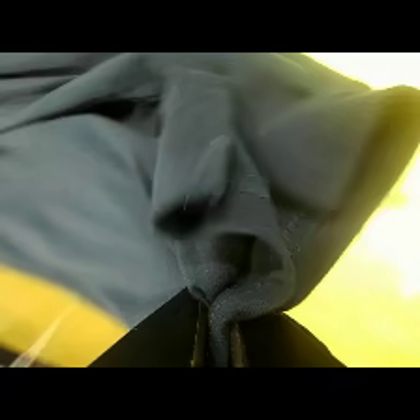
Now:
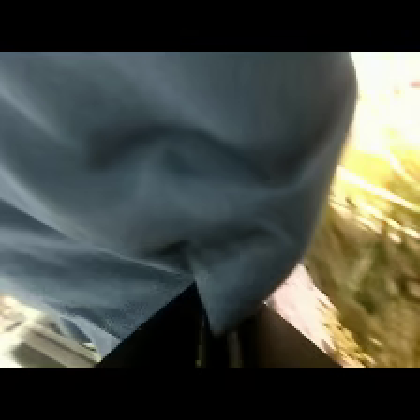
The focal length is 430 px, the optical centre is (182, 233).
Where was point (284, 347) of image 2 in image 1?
on the gripper
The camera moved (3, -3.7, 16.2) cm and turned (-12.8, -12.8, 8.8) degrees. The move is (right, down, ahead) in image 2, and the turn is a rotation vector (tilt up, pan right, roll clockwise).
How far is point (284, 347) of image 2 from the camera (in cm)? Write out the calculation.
Match in image 1: it moves with the camera, so can't triangulate
Depth ≈ 11.1 cm
